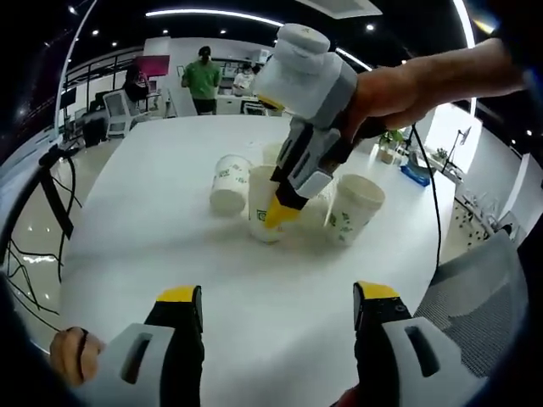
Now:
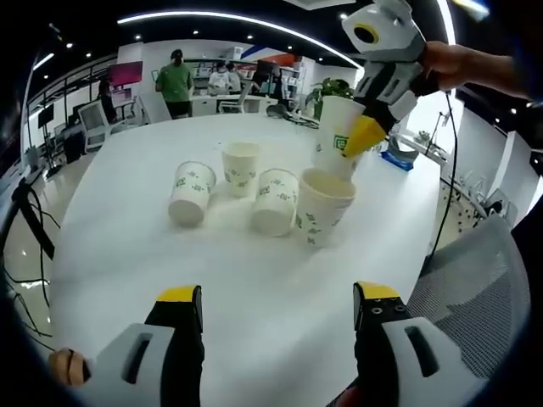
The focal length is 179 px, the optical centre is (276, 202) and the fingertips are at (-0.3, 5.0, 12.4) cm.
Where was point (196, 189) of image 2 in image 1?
[239, 181]
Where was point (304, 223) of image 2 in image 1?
[338, 221]
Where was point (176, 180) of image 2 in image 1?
[219, 171]
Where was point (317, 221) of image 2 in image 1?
[351, 220]
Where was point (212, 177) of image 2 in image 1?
[252, 172]
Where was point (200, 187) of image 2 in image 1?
[243, 180]
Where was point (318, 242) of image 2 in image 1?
[348, 240]
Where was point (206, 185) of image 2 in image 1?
[248, 178]
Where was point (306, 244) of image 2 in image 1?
[337, 242]
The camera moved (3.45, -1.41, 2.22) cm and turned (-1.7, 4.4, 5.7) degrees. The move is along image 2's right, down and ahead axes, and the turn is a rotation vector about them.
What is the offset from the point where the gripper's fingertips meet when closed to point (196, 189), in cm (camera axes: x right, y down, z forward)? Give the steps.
Match in image 1: (239, 181)
Lens distortion: too large to triangulate
Depth by eye ≈ 23.1 cm
Right of the camera ≈ -11.1 cm
Down from the camera ≈ -1.9 cm
From the fingertips = (right, down, depth) − fingertips = (-11.1, -1.9, 23.1) − (-0.3, 5.0, 12.4) = (-10.8, -6.9, 10.7) cm
If I closed now, would that point be between the fingertips? no
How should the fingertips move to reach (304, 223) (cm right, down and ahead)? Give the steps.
Match in image 1: (338, 221)
Lens distortion: too large to triangulate
Depth by eye ≈ 22.3 cm
Right of the camera = (x − centre x) × depth ÷ focal length = (304 − 276) × 22.3 ÷ 179 = 3.5 cm
Down from the camera = (y − centre y) × depth ÷ focal length = (223 − 202) × 22.3 ÷ 179 = 2.6 cm
From the fingertips = (right, down, depth) − fingertips = (3.5, 2.6, 22.3) − (-0.3, 5.0, 12.4) = (3.8, -2.4, 9.9) cm
If I closed now, would that point be between the fingertips? no
